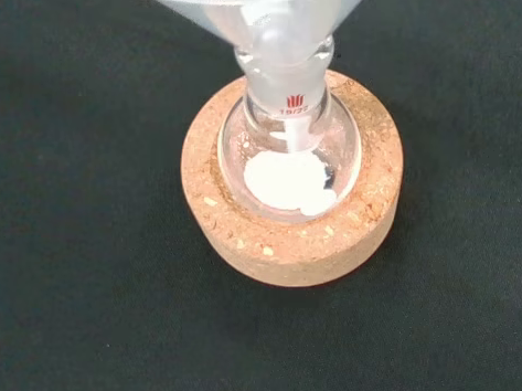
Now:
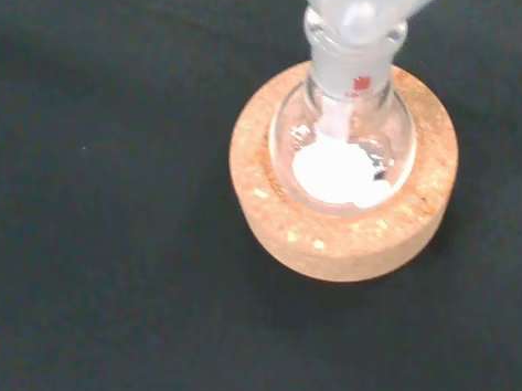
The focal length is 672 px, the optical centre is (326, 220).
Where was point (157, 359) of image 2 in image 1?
[110, 367]
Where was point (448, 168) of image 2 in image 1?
[393, 174]
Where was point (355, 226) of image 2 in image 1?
[303, 233]
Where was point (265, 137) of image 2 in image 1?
[215, 146]
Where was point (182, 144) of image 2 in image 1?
[136, 152]
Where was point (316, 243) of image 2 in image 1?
[265, 250]
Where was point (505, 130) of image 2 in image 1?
[455, 135]
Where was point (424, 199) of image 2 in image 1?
[370, 205]
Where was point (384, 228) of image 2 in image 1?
[331, 234]
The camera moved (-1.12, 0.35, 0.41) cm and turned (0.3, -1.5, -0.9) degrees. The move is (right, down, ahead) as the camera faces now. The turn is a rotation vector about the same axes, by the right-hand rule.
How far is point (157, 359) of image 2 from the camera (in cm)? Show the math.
Match in image 1: (110, 367)
Lens distortion: small
Without the rotation = (110, 367) rotated by (-0.3, 1.5, 0.9) degrees = (127, 366)
Shift in x = 127 − 157 = -30 px
Pixels from centre = 127 − 326 = -199 px
Depth = (focal length × move right − pixels from centre × move ahead) ÷ shift = (672 × (-1.12) − (-199) × 0.41) ÷ (-30) = (-752.64 − (-81.59)) ÷ (-30) = -671.05 ÷ (-30) = 22.4 cm
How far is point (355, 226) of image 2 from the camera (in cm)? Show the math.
Match in image 1: (303, 233)
Lens distortion: small
Without the rotation = (303, 233) rotated by (-0.3, 1.5, 0.9) degrees = (320, 236)
Shift in x = 320 − 355 = -35 px
Pixels from centre = 320 − 326 = -6 px
Depth = (focal length × move right − pixels from centre × move ahead) ÷ shift = (672 × (-1.12) − (-6) × 0.41) ÷ (-35) = (-752.64 − (-2.46)) ÷ (-35) = -750.18 ÷ (-35) = 21.4 cm
